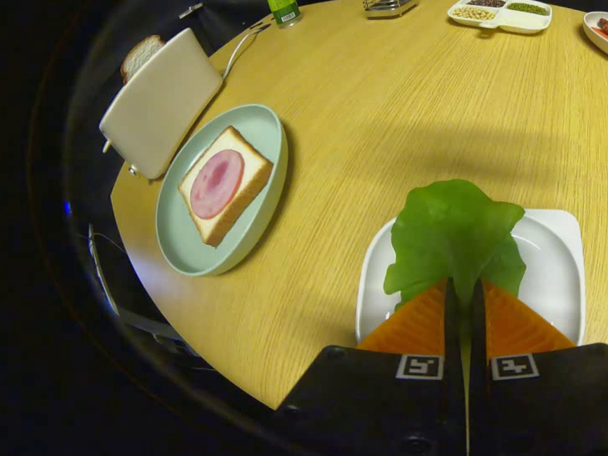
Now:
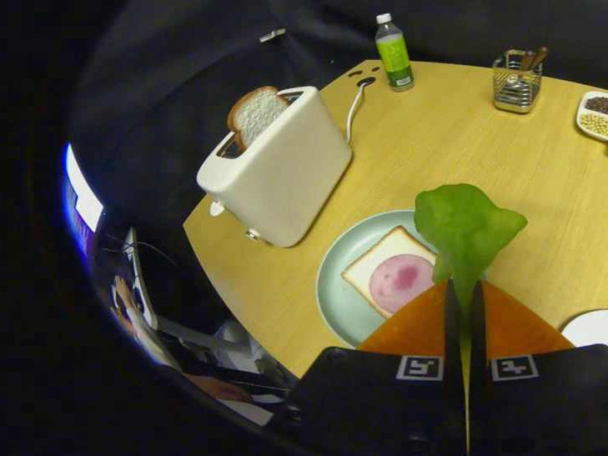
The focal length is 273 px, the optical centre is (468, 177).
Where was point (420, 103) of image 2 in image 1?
[297, 33]
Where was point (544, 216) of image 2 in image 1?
[376, 99]
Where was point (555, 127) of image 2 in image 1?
[426, 23]
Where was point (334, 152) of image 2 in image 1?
[203, 82]
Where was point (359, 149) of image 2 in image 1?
[232, 81]
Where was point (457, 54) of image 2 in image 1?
out of view
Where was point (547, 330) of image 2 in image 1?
on the gripper
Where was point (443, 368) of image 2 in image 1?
on the gripper
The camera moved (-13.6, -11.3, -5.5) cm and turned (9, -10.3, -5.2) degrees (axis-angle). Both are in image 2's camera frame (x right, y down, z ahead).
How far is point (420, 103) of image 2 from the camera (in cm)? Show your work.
Match in image 1: (297, 33)
Lens distortion: too large to triangulate
Estimated depth ≈ 55.9 cm
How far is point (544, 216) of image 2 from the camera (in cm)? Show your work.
Match in image 1: (376, 99)
Lens distortion: too large to triangulate
Estimated depth ≈ 33.9 cm
